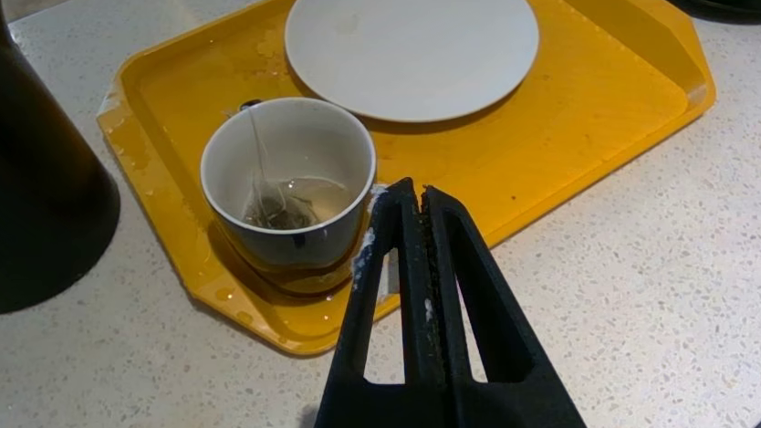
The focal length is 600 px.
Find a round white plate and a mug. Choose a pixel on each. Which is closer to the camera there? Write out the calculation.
Round white plate: at (410, 25), depth ~ 49.4 cm
Mug: at (320, 148), depth ~ 34.2 cm
Compare the depths: 34.2 < 49.4
Closer to the camera: mug
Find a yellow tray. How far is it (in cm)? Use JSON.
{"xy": [616, 88], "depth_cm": 46.4}
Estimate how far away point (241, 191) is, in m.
0.342
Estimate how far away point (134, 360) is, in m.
0.349
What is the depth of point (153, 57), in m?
0.472
